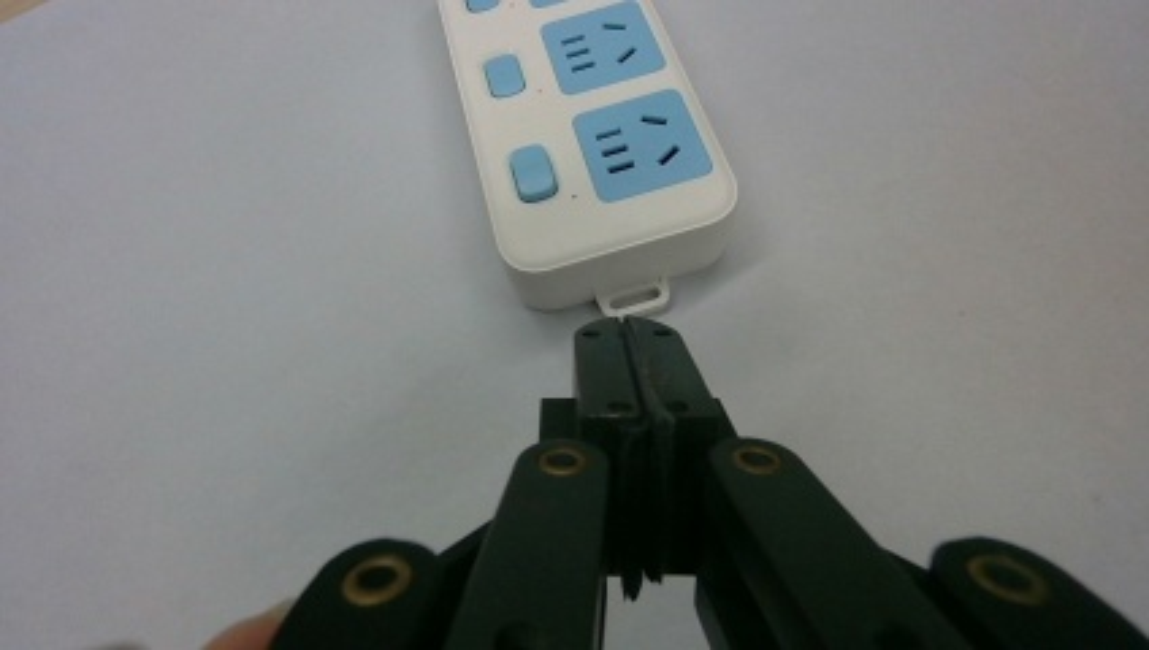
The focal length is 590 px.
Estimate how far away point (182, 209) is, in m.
0.223
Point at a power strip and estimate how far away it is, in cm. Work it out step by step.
Location: (597, 150)
Endpoints: (481, 172), (705, 118)
Size in pixels = sqrt((705 - 481)^2 + (172 - 118)^2) = 230 px
Actual size: about 6.9 cm
Distance = focal length * actual size / size in pixels = 590 * 6.9 / 230 = 17.7 cm
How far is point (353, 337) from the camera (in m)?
0.194
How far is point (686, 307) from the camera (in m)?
0.185
